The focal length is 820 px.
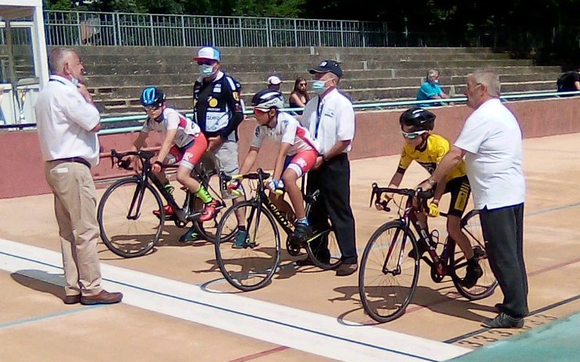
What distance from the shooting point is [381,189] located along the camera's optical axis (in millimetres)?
5922

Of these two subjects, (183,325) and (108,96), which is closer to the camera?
(183,325)

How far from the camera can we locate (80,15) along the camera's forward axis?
2145 cm

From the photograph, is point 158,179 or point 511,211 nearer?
point 511,211

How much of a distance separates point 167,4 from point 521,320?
42089mm

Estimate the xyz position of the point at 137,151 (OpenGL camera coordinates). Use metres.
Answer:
(-1.45, 0.29, -7.83)

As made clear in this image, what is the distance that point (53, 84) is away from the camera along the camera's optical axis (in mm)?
6109

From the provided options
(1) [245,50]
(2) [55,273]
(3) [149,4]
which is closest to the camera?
(2) [55,273]

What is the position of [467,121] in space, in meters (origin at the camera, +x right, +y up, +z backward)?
(1.20, 0.41, -5.57)

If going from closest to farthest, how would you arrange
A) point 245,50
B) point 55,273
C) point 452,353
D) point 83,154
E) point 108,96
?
point 452,353 < point 83,154 < point 55,273 < point 108,96 < point 245,50

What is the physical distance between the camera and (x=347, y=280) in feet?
23.0

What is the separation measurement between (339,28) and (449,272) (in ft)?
74.1

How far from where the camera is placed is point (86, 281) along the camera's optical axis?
630 centimetres

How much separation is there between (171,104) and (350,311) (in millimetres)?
11769

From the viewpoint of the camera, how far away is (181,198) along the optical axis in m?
10.6

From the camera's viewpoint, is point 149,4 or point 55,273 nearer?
point 55,273

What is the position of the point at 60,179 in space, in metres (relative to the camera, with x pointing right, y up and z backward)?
(-1.71, 0.01, -6.14)

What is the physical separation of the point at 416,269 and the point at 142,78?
13708 millimetres

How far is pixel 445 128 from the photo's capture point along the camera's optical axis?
1659cm

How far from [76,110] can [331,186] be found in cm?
226

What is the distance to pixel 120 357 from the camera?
17.2ft

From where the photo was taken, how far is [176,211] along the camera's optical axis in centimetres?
802

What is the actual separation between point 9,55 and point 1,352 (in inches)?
353
